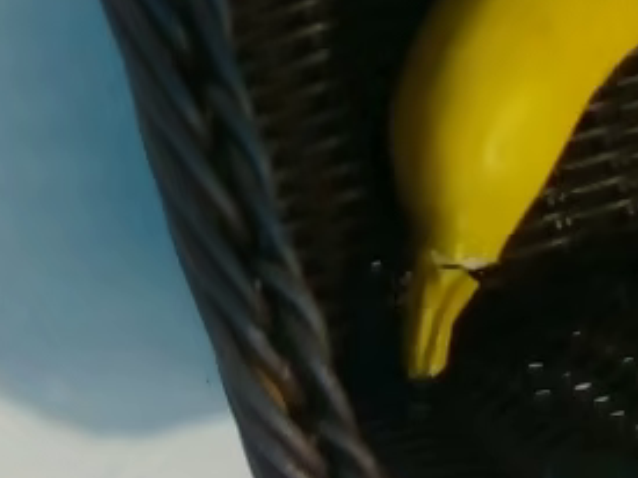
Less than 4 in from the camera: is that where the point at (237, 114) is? no
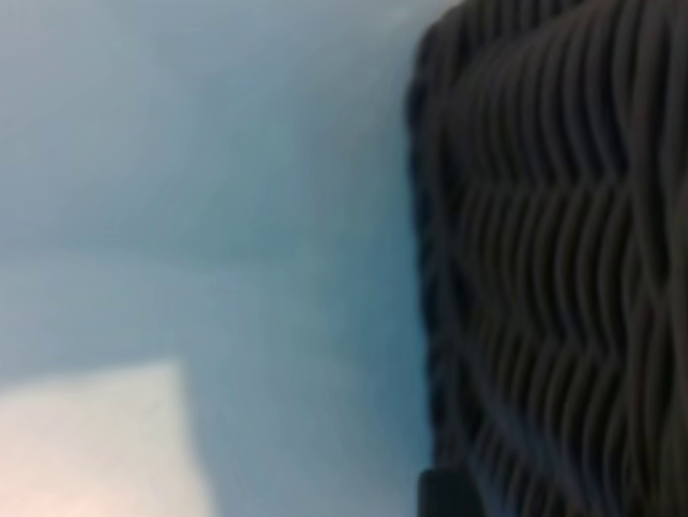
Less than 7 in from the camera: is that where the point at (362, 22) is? yes
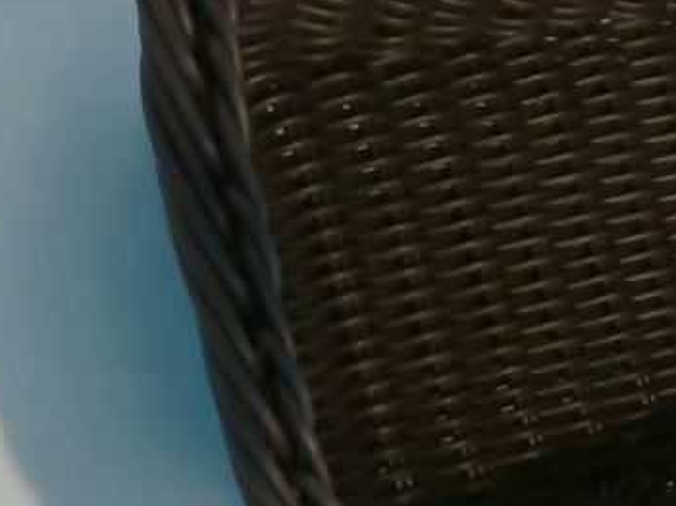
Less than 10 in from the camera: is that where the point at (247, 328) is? yes
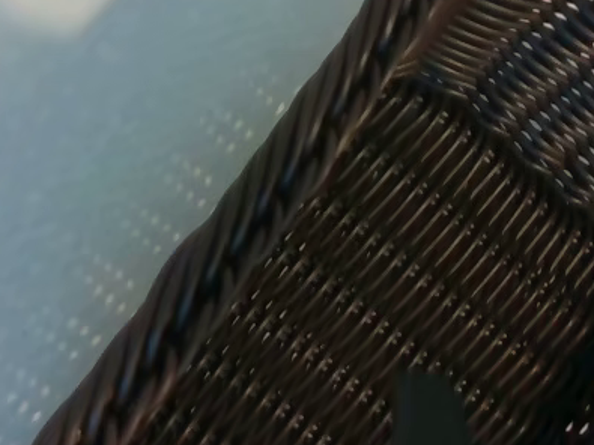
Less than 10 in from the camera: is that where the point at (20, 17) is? yes
